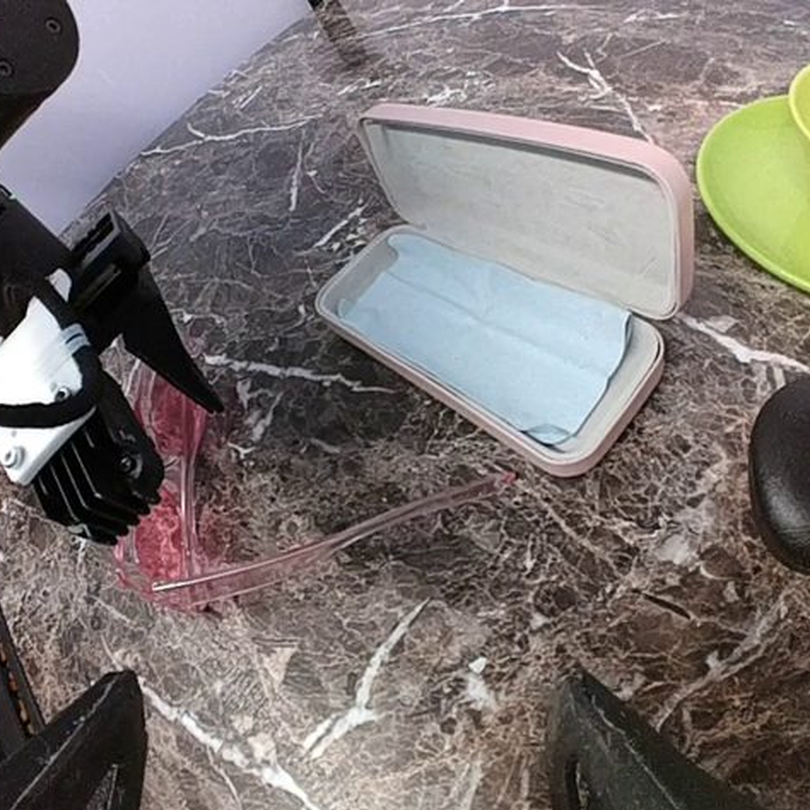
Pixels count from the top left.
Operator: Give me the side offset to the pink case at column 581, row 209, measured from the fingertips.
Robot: right 91 millimeters
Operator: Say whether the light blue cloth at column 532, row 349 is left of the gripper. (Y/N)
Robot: N
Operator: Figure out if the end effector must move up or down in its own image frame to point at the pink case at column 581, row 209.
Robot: up
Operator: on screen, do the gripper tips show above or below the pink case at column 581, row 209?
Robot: below
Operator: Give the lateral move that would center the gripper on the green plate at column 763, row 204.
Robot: right 190 millimeters
